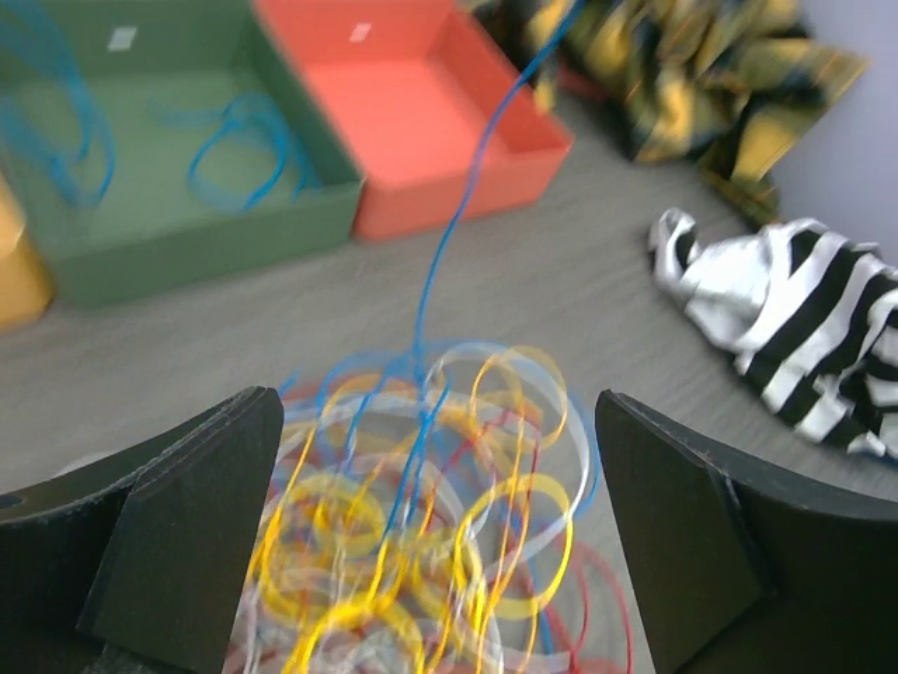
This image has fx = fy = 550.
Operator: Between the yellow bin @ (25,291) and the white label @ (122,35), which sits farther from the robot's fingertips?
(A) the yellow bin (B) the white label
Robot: (B)
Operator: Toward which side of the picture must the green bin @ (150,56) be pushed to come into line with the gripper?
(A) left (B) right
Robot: (B)
